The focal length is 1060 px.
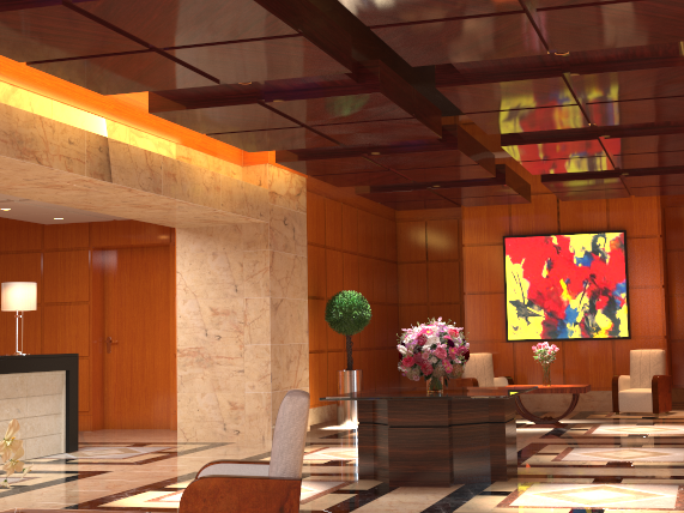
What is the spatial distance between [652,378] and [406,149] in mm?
6068

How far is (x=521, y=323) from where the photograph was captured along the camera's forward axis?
672 inches

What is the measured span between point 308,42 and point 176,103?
247 cm

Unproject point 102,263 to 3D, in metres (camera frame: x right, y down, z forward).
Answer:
(-3.57, 0.10, 16.21)

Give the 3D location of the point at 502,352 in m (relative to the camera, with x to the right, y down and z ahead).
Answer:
(2.62, 1.58, 17.21)

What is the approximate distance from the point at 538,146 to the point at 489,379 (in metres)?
6.13

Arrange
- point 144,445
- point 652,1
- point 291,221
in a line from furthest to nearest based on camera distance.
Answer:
point 291,221 > point 144,445 > point 652,1

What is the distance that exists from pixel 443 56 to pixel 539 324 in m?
9.85

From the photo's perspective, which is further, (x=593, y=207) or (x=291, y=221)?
(x=593, y=207)

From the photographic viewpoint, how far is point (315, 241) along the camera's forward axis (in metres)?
16.1

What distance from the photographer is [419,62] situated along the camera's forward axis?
313 inches

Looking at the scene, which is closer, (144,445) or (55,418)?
(55,418)

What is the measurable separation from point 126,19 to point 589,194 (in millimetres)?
10019

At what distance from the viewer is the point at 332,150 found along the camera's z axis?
12112mm

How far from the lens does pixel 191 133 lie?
12.4 m

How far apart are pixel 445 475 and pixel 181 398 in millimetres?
5913

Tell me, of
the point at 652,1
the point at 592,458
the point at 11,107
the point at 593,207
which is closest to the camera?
the point at 652,1

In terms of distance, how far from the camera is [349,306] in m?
15.3

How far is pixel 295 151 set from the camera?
12.2 m

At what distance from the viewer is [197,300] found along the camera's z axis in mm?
13849

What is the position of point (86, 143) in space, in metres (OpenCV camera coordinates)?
(-2.29, -1.02, 9.75)

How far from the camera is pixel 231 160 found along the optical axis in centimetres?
1344

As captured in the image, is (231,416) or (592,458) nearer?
(592,458)
